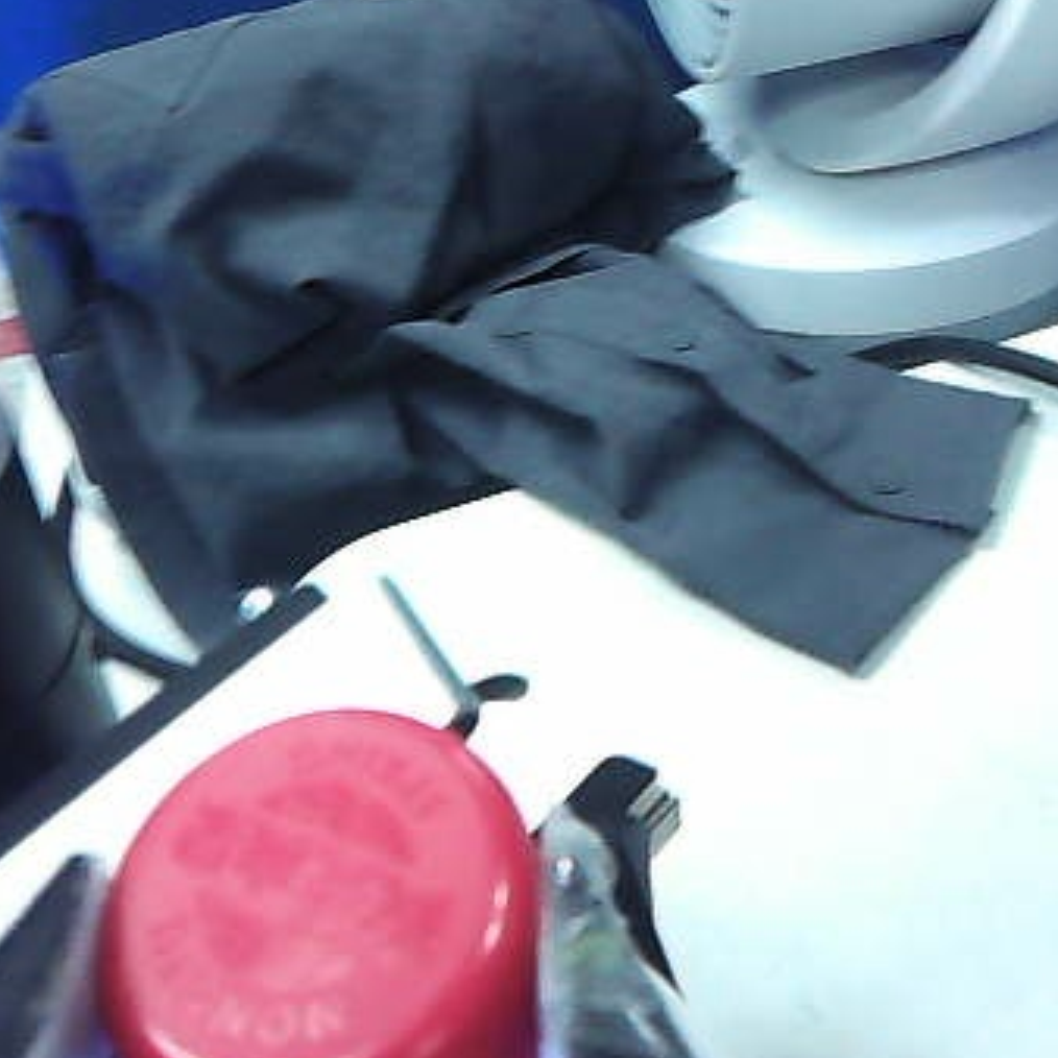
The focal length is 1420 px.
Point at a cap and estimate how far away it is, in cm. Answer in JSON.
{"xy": [323, 893], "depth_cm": 9.1}
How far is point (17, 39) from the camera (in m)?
0.62
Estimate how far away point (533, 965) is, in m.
0.09
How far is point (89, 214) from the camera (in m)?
0.46
